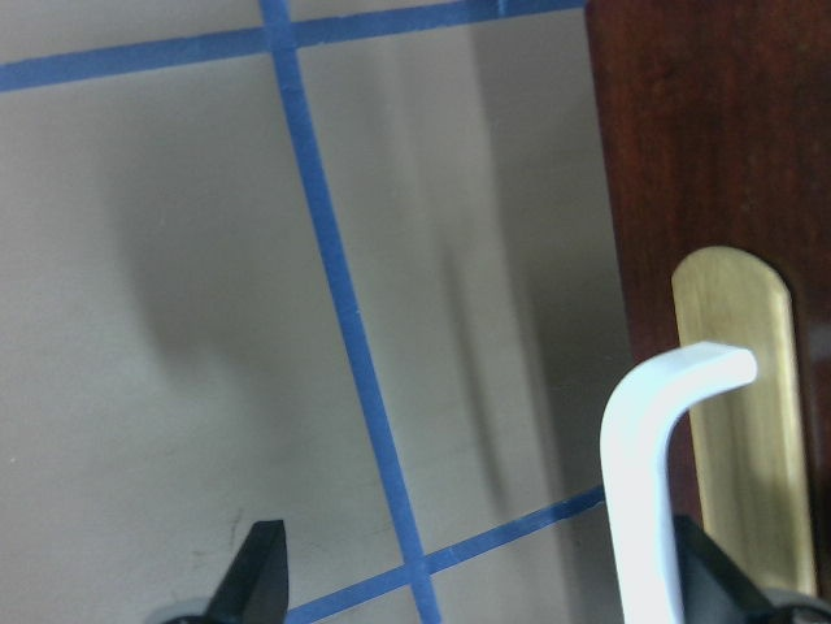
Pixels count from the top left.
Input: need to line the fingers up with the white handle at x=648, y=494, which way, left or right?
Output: Right
